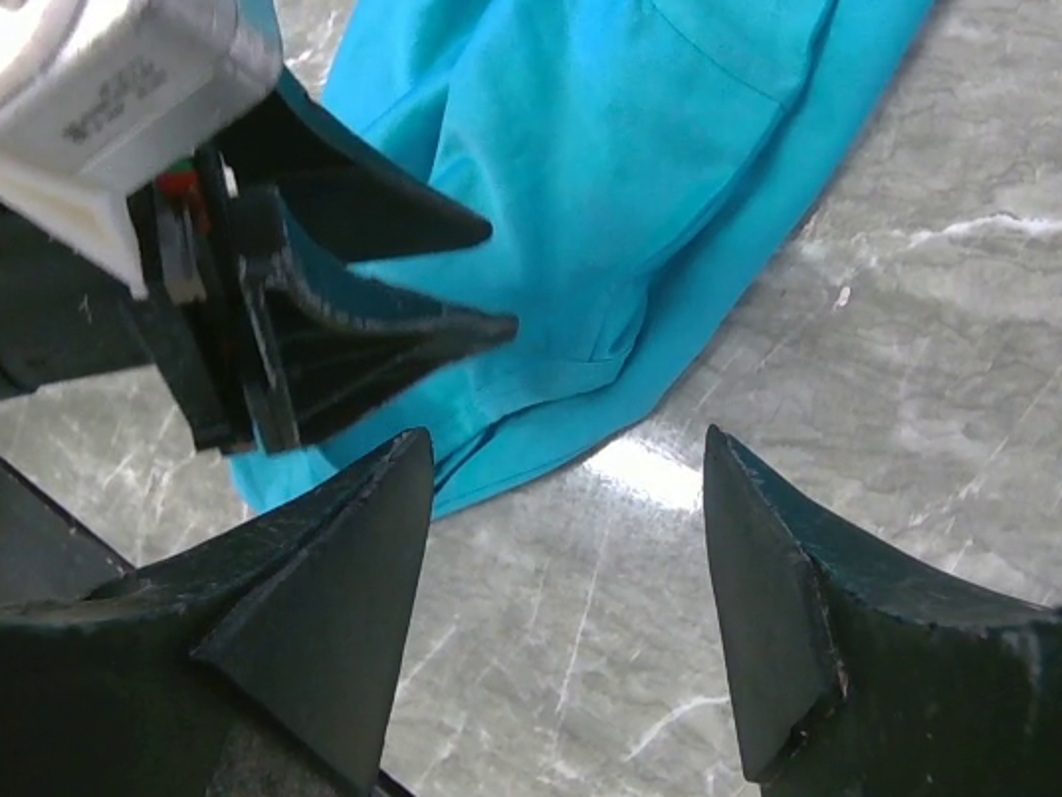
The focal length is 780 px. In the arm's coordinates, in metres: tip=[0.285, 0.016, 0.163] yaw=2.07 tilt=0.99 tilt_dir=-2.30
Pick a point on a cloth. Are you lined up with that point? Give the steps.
Cloth: pixel (637, 70)
Spot straight below the gripper: (775, 415)
Gap right in the picture ≈ -0.042 m
Gap up in the picture ≈ 0.125 m
Picture right, in the arm's axes = (cos(yaw), sin(yaw)) = (cos(2.07), sin(2.07)) = (-0.479, 0.878)
Picture up, in the arm's axes = (-sin(yaw), cos(yaw)) = (-0.878, -0.479)
Move = gap right · picture right + gap up · picture up = -0.042 · (-0.479, 0.878) + 0.125 · (-0.878, -0.479) = (-0.090, -0.097) m
Target = tip + move = (0.285, 0.016) + (-0.090, -0.097) = (0.195, -0.081) m
Distance to move = √((-0.090)² + (-0.097)²) = 0.132 m
Lined up (within 0.02 m)? 0.132 ≥ 0.02, so no
